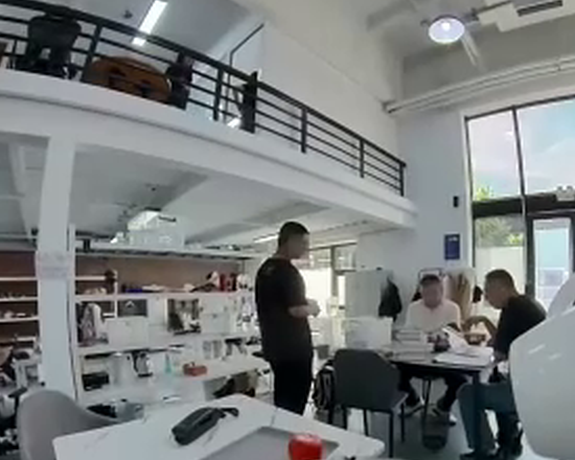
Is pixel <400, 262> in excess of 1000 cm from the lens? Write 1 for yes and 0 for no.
0
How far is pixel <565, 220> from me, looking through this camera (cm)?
It's roughly 381.6 cm from the lens.
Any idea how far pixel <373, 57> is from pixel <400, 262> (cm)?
Around 386.8 cm.
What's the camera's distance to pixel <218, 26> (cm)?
About 519.1 cm.
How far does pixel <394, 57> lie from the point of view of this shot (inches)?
236.4 in, roughly.
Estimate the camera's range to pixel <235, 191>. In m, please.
I'd estimate 4.385 m.
